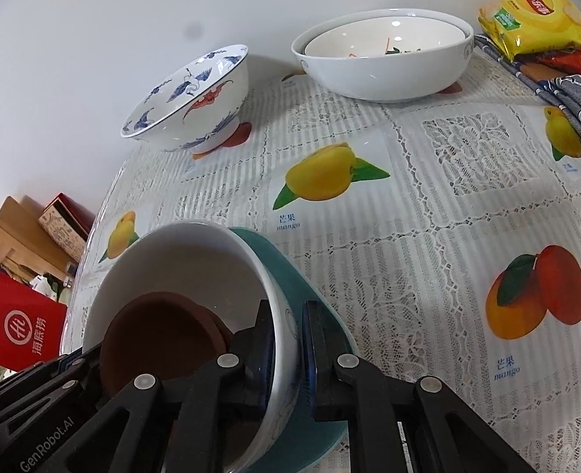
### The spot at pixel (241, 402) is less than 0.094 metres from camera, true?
yes

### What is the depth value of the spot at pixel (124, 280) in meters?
0.130 metres

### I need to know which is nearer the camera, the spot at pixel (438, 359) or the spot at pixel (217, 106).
the spot at pixel (438, 359)

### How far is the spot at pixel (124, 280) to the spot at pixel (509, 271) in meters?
0.223 metres

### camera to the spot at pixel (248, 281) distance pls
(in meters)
0.124 metres

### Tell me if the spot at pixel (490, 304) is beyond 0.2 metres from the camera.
no

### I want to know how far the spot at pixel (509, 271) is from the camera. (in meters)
0.118 metres

